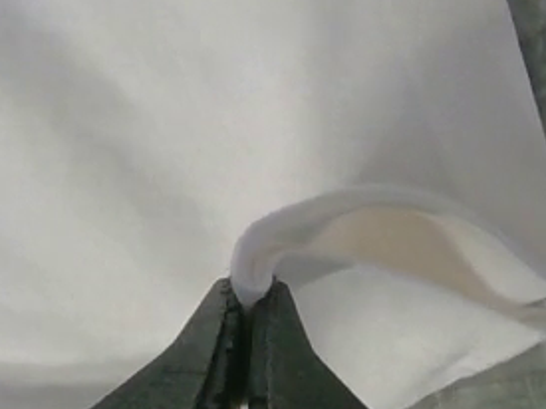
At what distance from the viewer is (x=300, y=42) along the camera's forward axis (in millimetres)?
181

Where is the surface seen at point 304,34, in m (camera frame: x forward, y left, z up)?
(0.180, -0.007, 0.039)

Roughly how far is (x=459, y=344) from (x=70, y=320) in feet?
0.372

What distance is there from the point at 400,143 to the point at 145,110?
2.49 inches

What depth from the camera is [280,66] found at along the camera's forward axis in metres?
0.184

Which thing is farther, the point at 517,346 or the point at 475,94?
the point at 517,346

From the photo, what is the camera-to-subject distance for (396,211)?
0.650ft

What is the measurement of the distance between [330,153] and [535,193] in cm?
5.3

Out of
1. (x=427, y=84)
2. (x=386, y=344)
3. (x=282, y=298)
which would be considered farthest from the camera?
(x=386, y=344)

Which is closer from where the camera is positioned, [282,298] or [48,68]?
[282,298]

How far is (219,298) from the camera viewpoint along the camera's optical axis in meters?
0.132

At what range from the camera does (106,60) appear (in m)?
0.187

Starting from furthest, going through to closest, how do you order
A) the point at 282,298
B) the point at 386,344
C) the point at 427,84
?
the point at 386,344
the point at 427,84
the point at 282,298

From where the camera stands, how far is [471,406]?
23.9cm

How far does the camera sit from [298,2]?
0.176m

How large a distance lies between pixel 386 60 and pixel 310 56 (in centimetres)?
1.8

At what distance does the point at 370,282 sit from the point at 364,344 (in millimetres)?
24

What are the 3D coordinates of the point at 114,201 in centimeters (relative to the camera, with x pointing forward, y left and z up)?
(20.8, 4.2, 0.1)

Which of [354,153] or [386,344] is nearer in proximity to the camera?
[354,153]

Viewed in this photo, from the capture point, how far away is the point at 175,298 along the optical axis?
0.735 feet

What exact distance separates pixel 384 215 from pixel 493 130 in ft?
0.112

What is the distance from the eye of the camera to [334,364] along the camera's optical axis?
0.226m

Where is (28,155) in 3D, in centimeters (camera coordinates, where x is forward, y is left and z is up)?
(20.2, 6.3, 1.3)
